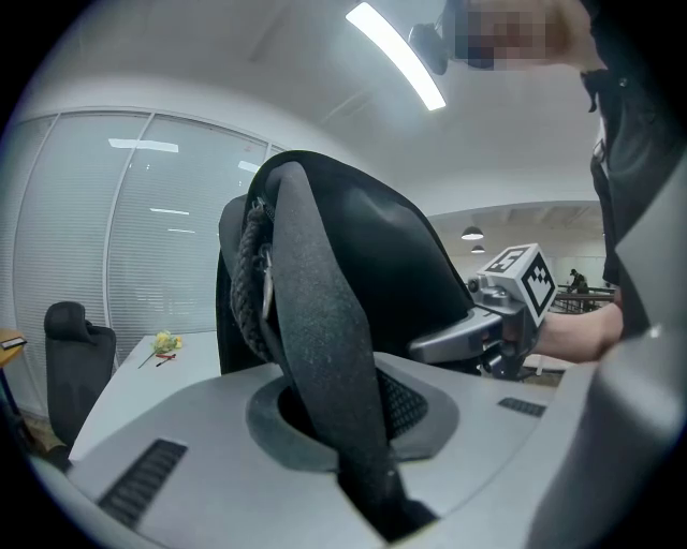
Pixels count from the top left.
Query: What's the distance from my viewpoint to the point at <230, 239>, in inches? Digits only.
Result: 4.5
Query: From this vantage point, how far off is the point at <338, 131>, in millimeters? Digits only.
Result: 1756
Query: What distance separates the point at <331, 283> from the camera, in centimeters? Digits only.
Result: 7.9
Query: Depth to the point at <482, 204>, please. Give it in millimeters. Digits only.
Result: 1657
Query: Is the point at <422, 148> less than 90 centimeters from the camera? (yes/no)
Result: no
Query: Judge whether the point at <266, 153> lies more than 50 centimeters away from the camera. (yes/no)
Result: yes
